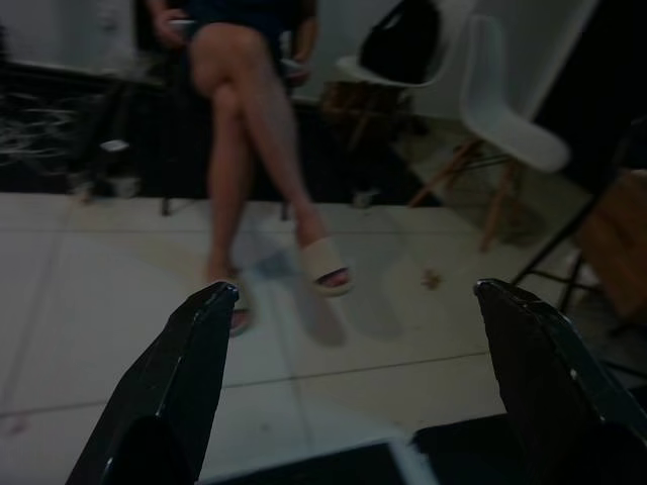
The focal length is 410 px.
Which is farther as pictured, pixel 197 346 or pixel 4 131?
pixel 4 131

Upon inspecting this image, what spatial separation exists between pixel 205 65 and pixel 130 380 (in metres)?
0.973

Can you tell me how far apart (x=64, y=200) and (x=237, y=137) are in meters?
0.600

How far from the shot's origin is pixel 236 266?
1101 mm

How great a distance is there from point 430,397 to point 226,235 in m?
0.587

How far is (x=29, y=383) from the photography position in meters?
0.758

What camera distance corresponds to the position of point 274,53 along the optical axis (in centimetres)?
106.1

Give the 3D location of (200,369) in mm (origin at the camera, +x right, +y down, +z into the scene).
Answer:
(-25, 25, 81)

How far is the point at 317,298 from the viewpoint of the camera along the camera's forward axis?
3.555 ft

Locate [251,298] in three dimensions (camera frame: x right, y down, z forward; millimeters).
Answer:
(-193, 145, 1028)

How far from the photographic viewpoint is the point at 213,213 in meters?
0.952

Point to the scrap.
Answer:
[432, 276]

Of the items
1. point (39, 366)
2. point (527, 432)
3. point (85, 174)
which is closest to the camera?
point (527, 432)

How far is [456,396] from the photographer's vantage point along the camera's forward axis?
934 mm

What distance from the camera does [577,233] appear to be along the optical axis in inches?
37.42

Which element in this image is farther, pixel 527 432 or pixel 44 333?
pixel 44 333

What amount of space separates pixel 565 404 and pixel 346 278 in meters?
0.791

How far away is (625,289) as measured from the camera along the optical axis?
783 millimetres
